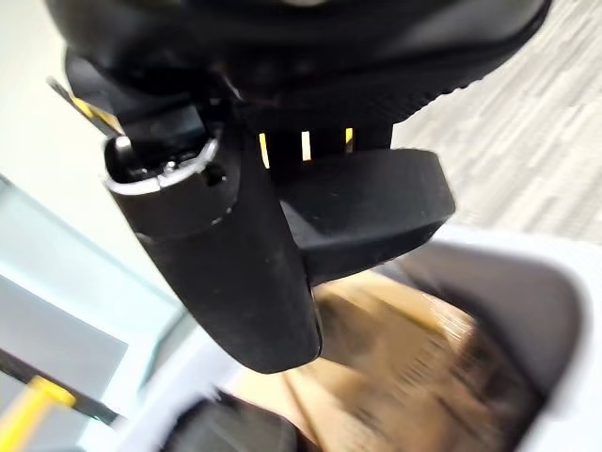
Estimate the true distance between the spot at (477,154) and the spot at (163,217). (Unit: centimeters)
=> 128.6
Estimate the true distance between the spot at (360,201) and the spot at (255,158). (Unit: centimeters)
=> 3.5
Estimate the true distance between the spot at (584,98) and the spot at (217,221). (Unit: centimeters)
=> 130.0
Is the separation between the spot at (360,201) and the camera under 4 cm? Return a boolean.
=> False
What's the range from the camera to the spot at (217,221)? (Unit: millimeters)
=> 63
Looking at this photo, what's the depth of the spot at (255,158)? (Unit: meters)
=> 0.066
